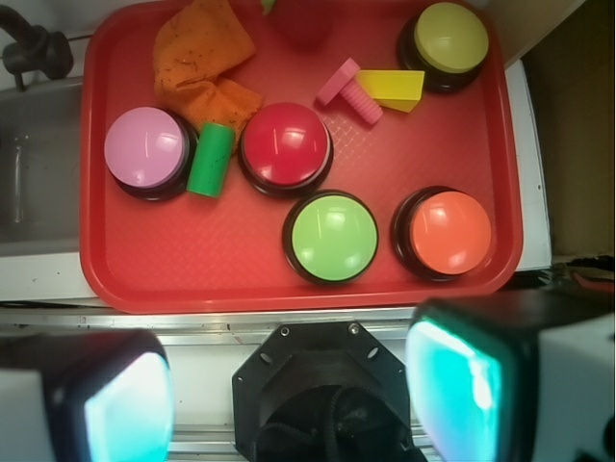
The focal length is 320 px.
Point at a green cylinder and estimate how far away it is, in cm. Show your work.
Position in the image: (210, 160)
Opposite edges: (202, 194), (221, 124)
Span in the image = sqrt((221 - 202)**2 + (194 - 124)**2) = 73 px
Physical span ~ 5.9 cm
Depth = focal length * physical span / span in the image = 320 * 5.9 / 73 = 25.9 cm
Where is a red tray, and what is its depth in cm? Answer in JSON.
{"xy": [192, 269], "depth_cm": 28.7}
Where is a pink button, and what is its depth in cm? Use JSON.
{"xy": [145, 150], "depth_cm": 26.3}
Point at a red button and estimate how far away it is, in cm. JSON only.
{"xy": [287, 147], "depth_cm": 26.2}
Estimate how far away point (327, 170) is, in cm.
28.5
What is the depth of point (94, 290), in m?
0.273
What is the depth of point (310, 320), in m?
0.281
